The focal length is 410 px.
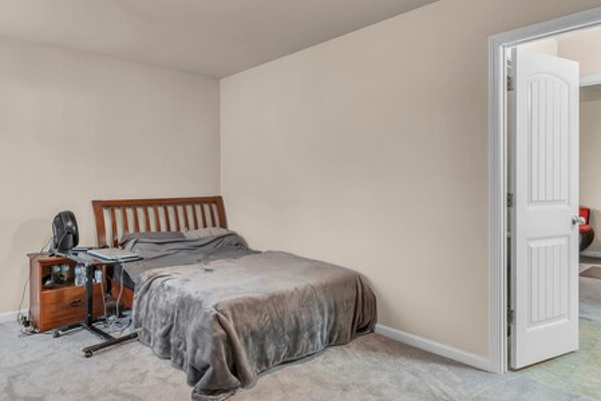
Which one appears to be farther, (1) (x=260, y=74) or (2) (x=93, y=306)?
(1) (x=260, y=74)

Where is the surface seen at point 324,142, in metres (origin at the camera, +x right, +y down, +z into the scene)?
(0.22, -0.55, 3.88)

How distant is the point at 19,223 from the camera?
359 centimetres

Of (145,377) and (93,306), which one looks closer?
(145,377)

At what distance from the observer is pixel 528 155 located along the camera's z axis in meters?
2.92

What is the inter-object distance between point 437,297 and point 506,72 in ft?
5.37

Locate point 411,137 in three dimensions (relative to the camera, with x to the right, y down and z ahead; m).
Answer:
(0.85, -0.50, 3.25)

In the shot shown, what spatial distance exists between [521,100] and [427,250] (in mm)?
1216

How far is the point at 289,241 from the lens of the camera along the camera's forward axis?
4.33 meters

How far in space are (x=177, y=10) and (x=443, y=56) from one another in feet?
6.54

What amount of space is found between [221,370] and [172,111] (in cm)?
316

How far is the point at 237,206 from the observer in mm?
4962

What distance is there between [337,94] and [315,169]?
74 centimetres

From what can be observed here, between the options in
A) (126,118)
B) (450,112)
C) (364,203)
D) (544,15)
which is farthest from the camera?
(126,118)

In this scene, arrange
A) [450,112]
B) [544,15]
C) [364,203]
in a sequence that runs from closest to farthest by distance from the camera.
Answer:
1. [544,15]
2. [450,112]
3. [364,203]

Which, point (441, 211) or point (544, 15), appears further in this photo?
point (441, 211)

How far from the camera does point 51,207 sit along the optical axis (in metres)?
3.78

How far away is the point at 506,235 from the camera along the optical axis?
2.87 metres

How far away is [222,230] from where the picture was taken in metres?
4.77

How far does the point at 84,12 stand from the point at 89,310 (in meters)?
2.38

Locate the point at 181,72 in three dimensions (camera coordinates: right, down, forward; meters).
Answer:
(-1.41, -1.51, 4.70)

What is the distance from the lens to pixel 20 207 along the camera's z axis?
3590mm

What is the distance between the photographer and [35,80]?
11.9 feet
